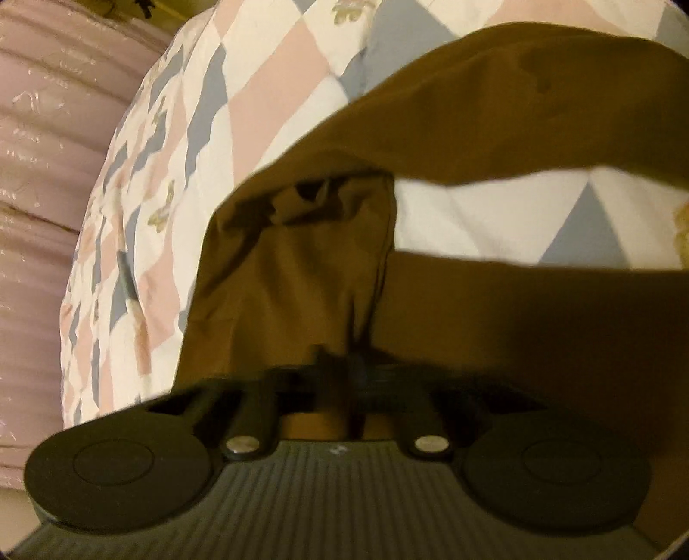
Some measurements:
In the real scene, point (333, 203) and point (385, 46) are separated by 0.117 m, point to point.
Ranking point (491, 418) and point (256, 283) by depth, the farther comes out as point (256, 283).
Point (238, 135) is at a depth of 0.243 m.
